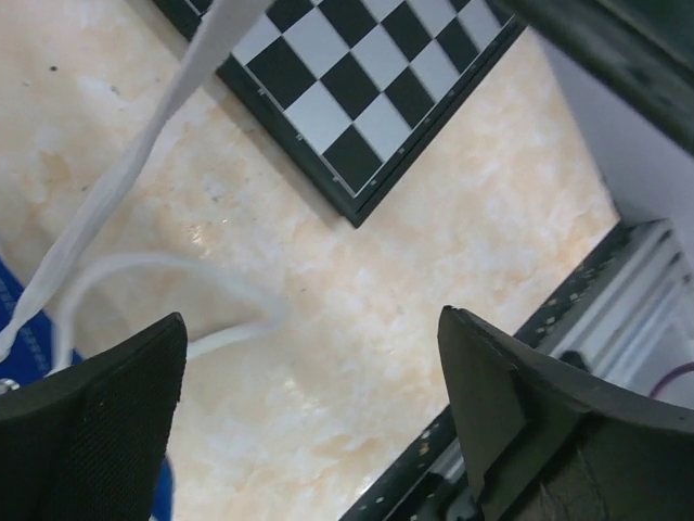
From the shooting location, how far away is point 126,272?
256 millimetres

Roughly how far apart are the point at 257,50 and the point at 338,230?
12.7 cm

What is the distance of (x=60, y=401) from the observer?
2.80 inches

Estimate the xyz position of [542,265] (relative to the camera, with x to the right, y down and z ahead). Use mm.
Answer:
(177, 5, 436)

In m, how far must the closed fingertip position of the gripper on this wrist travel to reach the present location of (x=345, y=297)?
0.179

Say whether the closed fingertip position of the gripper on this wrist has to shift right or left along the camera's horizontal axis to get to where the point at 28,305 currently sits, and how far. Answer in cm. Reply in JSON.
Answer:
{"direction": "left", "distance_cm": 12.4}

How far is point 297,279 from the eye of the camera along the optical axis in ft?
1.017

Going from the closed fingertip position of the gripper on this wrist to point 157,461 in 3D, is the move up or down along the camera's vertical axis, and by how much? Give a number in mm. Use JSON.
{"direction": "down", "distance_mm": 27}

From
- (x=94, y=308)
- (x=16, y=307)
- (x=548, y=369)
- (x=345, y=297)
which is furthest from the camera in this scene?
(x=345, y=297)

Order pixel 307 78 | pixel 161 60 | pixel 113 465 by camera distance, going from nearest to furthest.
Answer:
pixel 113 465 < pixel 161 60 < pixel 307 78

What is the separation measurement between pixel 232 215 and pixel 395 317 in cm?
14.0

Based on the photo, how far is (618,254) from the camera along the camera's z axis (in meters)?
0.517

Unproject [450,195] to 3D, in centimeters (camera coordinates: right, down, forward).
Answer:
(8.3, -5.2, 38.5)

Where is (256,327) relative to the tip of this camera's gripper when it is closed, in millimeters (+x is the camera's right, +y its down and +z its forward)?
(-48, 23, 144)

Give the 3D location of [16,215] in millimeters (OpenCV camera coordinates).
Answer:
(-171, -23, 231)

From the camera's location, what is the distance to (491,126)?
16.34 inches

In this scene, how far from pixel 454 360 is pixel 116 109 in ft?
0.776

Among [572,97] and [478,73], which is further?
[572,97]

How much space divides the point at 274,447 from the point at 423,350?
0.132 m

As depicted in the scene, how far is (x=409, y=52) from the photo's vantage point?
13.58 inches

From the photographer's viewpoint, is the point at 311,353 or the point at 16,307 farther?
the point at 311,353

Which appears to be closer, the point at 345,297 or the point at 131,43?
the point at 131,43

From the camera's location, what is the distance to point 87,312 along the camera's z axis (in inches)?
9.63

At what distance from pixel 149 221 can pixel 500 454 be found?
231 mm

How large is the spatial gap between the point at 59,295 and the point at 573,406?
248mm

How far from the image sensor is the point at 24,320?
18.0 cm

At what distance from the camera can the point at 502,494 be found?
94 millimetres
